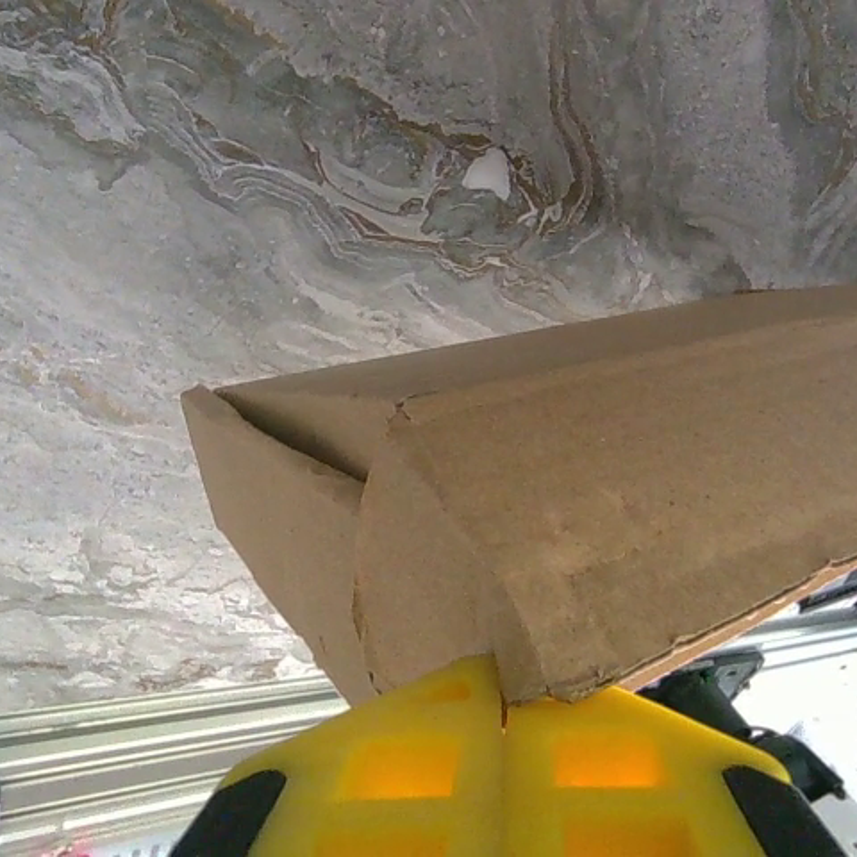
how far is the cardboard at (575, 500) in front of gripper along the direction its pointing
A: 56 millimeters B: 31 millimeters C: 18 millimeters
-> C: 18 millimeters
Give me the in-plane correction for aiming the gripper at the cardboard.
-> 11 millimeters to the right, 19 millimeters up
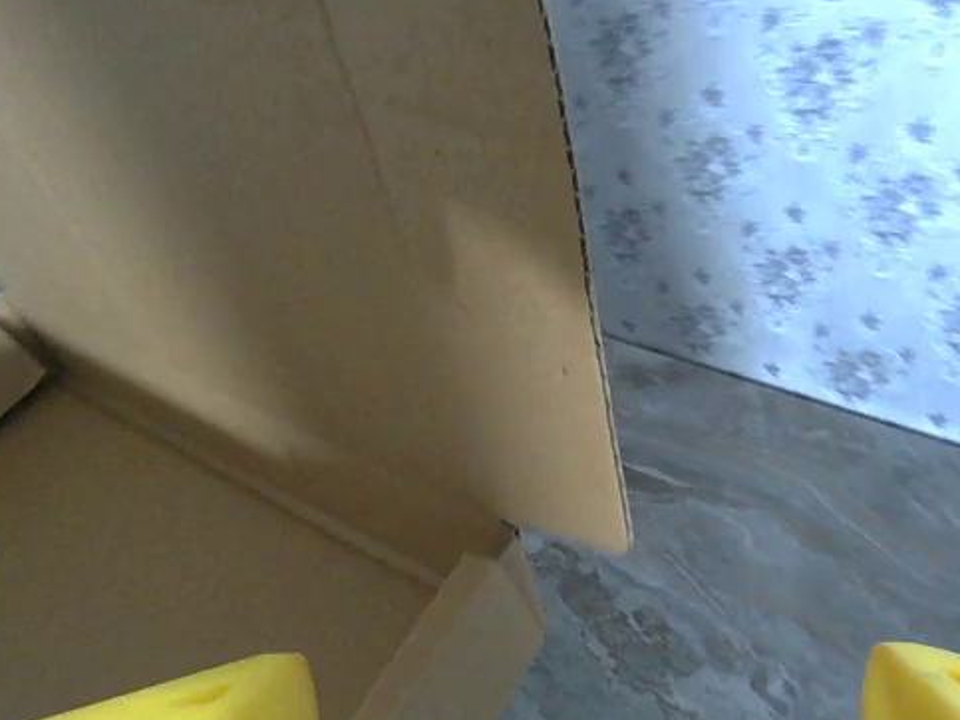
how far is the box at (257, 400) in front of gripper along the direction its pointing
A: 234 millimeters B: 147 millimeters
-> B: 147 millimeters
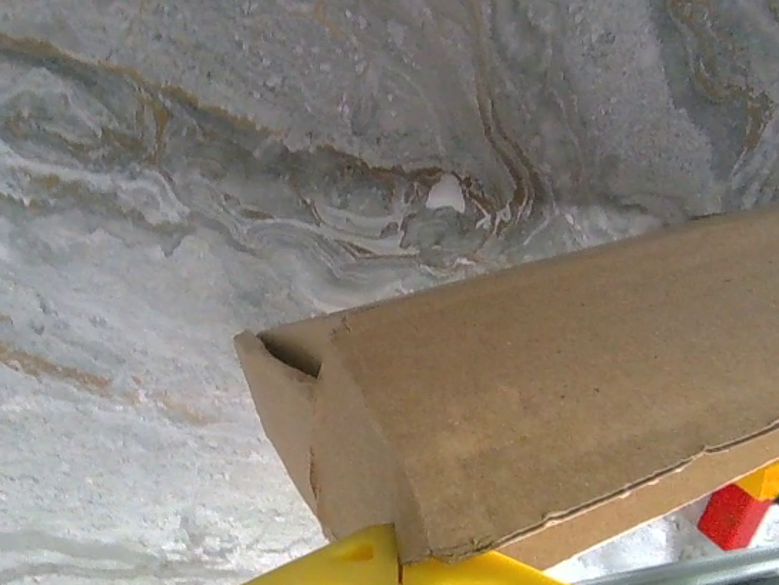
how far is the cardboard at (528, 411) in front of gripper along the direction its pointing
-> 19 millimeters
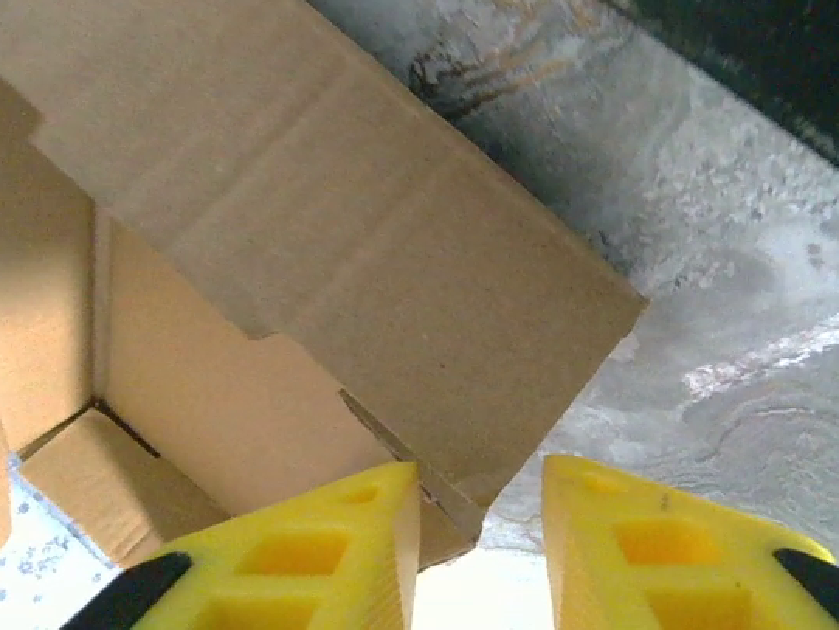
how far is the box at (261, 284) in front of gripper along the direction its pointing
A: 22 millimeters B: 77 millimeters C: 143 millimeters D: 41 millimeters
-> A: 22 millimeters
